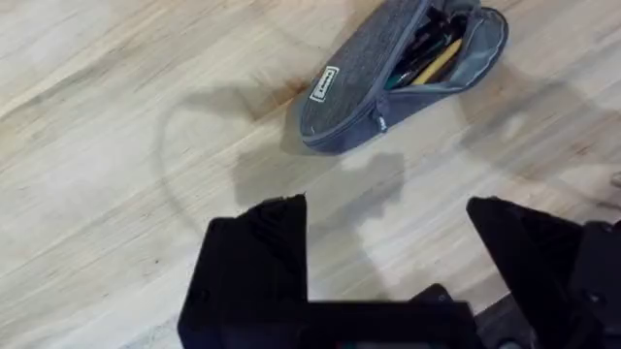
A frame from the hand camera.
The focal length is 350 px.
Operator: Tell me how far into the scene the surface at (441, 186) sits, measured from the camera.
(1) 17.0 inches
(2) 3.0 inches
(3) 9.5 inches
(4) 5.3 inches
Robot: 1
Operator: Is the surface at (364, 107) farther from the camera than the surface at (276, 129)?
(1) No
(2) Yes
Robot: 1
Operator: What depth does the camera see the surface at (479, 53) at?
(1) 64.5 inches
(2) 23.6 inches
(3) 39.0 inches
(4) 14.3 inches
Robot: 4
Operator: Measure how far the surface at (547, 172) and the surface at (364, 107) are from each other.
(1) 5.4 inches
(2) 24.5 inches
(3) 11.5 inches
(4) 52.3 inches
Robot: 3
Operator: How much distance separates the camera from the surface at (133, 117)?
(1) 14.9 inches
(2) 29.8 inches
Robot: 1
